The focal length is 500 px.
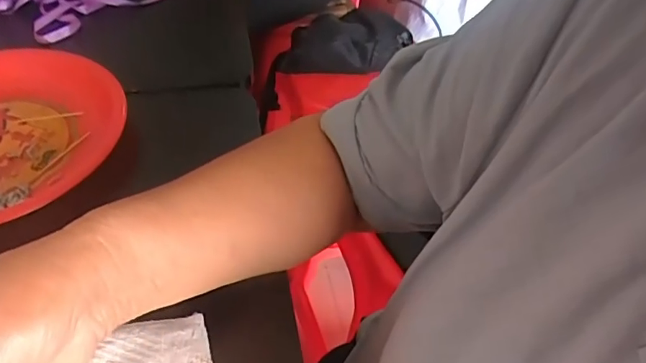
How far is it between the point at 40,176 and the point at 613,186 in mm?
389

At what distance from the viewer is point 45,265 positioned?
0.19 m

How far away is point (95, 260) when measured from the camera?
0.675 feet

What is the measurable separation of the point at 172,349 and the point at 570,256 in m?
0.22

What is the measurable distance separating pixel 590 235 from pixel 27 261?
22.7 cm

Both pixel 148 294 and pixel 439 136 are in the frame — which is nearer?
pixel 148 294

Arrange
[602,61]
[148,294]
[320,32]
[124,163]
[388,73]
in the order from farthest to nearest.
[320,32] > [124,163] > [388,73] > [148,294] > [602,61]

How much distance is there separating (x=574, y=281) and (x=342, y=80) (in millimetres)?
830

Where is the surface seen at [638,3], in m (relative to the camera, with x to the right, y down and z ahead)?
(0.117, -0.066, 0.202)

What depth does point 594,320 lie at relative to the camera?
0.652ft

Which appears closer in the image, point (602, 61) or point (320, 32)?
point (602, 61)

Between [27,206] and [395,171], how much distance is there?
0.27m

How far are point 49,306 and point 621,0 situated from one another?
0.818 ft

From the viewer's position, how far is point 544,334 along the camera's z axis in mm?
210

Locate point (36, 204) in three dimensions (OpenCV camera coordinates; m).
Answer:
(-0.214, 0.017, 0.353)

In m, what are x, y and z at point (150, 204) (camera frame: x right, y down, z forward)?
(-0.088, 0.012, 0.246)

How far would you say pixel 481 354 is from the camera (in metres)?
0.23

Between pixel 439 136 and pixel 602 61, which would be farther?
pixel 439 136

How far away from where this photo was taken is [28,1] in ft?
1.88

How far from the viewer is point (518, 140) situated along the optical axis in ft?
0.79

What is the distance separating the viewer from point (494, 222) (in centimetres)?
24.4

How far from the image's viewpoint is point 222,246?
270 millimetres

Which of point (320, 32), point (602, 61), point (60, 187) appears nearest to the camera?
point (602, 61)
